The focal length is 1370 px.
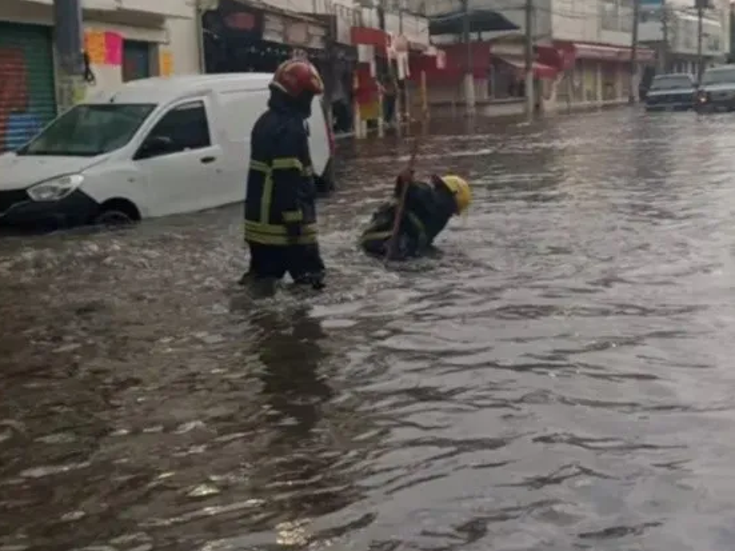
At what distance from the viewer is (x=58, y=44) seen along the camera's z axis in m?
16.8

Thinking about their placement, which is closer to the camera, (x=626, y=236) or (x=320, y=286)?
(x=320, y=286)

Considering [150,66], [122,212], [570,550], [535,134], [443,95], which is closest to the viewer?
[570,550]

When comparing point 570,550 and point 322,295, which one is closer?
point 570,550

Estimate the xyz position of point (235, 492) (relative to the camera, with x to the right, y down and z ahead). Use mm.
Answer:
(-497, 818, 5178)

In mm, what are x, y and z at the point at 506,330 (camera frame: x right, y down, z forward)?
(825, 325, 8136)

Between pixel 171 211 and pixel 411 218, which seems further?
pixel 171 211

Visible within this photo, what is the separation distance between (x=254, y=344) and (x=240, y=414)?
1.63 metres

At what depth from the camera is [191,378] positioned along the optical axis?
7.16m

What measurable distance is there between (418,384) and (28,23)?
15259 mm

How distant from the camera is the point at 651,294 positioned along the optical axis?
30.0ft

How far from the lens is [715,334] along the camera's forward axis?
7718mm

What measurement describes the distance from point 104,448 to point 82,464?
226 millimetres

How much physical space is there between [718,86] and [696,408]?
134 ft

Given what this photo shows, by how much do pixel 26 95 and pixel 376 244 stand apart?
36.0ft

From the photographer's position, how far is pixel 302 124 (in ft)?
30.5

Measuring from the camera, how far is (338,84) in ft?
122

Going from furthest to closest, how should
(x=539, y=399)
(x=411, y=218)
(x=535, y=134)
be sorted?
(x=535, y=134) → (x=411, y=218) → (x=539, y=399)

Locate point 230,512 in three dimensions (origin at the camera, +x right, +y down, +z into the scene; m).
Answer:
(-0.49, 0.85, 4.94)

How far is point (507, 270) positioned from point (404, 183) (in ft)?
3.63

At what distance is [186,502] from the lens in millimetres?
5069

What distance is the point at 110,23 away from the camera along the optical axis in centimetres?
2373

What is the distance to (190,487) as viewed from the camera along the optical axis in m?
5.25
